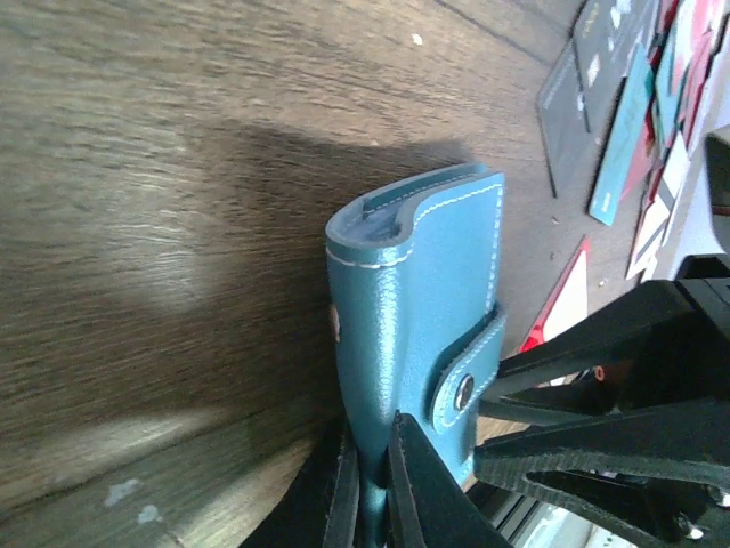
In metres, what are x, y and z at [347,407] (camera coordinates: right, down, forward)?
(-0.004, 0.023, 0.081)

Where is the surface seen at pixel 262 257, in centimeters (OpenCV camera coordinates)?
(-1.9, -0.4, 8.1)

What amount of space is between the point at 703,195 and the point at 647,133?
0.398 metres

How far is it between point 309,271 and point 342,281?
0.021 m

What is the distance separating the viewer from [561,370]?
153mm

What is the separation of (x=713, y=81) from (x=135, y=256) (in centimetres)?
54.1

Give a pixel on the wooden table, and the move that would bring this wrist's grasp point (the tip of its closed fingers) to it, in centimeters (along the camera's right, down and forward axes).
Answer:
[172, 171], offset (-2.9, -5.0, -3.1)

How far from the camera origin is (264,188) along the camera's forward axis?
0.252 feet

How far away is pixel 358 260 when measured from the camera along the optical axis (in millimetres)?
69

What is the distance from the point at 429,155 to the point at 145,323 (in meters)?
0.076

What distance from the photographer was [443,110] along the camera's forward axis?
4.37 inches

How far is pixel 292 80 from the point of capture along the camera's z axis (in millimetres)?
75

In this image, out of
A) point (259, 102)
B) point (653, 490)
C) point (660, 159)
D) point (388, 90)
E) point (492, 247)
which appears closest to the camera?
point (259, 102)

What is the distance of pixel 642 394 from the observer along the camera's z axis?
163 millimetres

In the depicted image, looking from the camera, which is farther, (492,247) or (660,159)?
(660,159)

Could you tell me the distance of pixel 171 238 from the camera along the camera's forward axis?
0.067 metres

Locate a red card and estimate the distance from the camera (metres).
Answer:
(561, 306), 0.236 metres

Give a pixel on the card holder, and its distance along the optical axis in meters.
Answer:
(422,297), 0.096 meters

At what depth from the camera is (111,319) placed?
0.063 metres

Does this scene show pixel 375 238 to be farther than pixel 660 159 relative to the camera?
No
